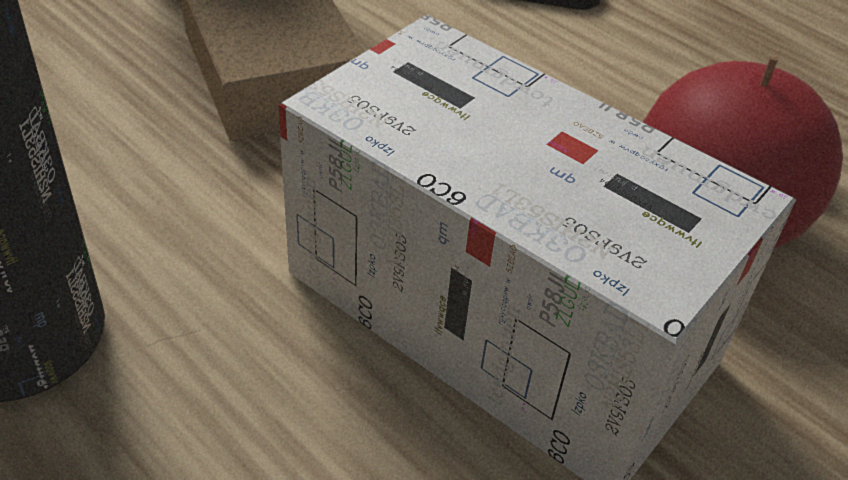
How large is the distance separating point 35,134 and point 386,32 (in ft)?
0.725

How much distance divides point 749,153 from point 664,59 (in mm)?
140

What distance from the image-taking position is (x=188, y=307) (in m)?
0.307

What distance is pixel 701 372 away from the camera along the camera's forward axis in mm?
277

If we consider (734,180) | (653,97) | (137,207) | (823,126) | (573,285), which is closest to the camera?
(573,285)

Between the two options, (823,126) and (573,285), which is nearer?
(573,285)

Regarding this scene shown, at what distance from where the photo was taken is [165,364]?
0.290 m

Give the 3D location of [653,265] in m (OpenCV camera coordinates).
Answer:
(0.056, 0.006, 0.232)

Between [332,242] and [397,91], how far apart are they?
0.166ft

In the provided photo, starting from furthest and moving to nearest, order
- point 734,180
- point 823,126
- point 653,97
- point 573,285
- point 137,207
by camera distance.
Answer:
point 653,97 > point 137,207 > point 823,126 > point 734,180 > point 573,285

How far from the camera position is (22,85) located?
8.69 inches

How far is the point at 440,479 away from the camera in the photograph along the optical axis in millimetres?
268

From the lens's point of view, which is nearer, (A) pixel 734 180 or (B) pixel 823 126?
(A) pixel 734 180

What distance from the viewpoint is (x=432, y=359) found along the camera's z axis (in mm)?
288

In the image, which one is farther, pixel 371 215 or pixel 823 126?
pixel 823 126

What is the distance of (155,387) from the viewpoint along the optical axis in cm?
28.4

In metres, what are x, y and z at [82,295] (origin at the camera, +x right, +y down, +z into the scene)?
(-0.098, 0.016, 0.272)

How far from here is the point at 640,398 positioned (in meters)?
0.234

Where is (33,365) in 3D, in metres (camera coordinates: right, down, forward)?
(-0.110, 0.035, 0.267)

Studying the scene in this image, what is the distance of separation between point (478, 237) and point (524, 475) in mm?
75

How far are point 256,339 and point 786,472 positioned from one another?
165 millimetres

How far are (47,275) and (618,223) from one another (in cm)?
15.1

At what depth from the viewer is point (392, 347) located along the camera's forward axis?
30.0 centimetres
